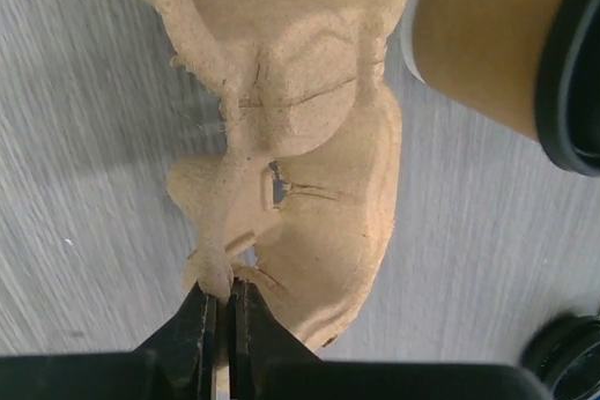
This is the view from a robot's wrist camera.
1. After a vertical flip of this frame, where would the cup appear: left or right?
Right.
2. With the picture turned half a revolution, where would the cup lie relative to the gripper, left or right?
Left.
